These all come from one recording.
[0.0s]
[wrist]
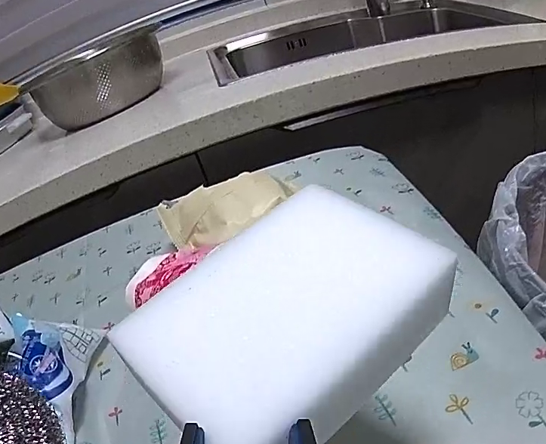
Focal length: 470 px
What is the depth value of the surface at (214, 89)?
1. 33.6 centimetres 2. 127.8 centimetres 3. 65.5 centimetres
3.
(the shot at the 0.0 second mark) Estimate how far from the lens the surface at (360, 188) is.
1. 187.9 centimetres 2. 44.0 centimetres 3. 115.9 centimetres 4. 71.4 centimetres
2.
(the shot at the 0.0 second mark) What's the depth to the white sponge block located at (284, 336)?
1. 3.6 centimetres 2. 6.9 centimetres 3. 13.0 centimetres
3.
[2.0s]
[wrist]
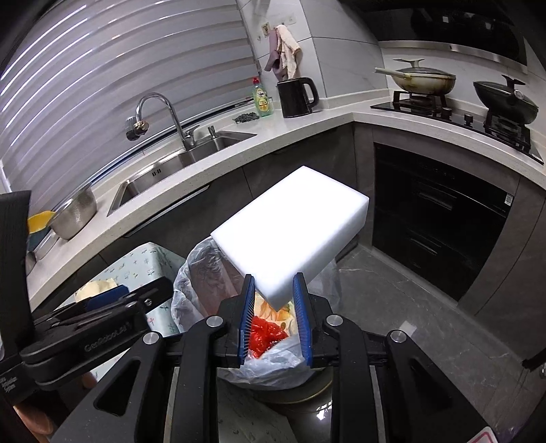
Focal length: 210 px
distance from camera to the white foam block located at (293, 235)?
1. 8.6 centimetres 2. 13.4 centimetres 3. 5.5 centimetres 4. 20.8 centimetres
2.
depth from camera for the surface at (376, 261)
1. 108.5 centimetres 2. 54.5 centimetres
1.
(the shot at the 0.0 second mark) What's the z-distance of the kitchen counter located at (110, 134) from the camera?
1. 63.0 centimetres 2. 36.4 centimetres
1.
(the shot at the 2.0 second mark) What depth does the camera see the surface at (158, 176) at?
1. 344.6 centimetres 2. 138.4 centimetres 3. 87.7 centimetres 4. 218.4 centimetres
3.
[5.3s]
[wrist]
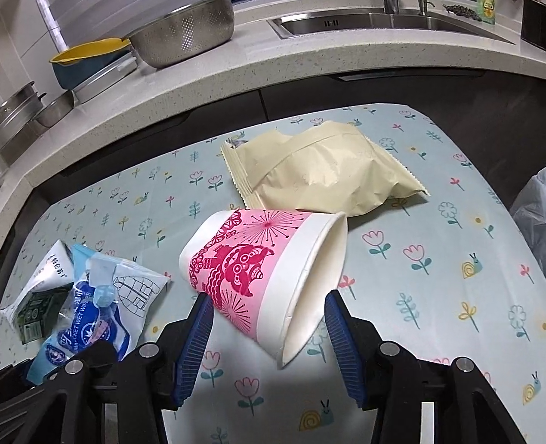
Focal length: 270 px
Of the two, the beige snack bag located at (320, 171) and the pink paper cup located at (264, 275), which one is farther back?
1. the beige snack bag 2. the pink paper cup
1.
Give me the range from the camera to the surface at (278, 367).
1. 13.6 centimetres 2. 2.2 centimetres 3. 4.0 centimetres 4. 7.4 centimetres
1.
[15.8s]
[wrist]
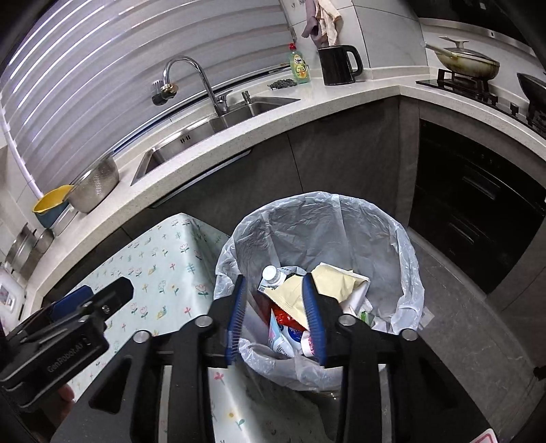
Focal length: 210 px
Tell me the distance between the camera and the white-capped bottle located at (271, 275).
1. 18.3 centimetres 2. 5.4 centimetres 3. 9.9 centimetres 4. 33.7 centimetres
4.
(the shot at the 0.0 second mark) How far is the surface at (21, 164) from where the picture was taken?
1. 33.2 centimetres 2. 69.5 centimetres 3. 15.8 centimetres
2.
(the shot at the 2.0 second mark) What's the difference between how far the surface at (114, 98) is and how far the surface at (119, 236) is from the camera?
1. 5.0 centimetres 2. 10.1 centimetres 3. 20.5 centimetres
3.
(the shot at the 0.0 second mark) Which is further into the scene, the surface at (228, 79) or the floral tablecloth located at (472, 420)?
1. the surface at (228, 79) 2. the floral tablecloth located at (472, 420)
1.
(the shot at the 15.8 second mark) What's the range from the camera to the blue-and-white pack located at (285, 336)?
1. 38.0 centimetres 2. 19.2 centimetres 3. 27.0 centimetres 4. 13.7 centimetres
3.
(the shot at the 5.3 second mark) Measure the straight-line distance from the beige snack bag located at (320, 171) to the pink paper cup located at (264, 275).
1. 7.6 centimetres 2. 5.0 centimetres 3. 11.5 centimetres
1.
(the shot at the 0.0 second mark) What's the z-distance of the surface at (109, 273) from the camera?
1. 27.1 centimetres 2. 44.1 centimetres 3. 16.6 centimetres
2.
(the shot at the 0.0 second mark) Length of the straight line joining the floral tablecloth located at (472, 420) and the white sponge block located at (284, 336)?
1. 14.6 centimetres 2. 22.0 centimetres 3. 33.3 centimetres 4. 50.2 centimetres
1.
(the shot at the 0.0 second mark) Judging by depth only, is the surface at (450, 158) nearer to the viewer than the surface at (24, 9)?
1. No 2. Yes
2.
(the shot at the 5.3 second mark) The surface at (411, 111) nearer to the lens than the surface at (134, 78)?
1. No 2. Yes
2.
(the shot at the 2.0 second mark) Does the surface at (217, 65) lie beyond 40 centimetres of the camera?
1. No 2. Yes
2.
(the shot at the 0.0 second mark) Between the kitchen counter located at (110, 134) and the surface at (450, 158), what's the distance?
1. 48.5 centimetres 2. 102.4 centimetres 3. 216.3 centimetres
1.
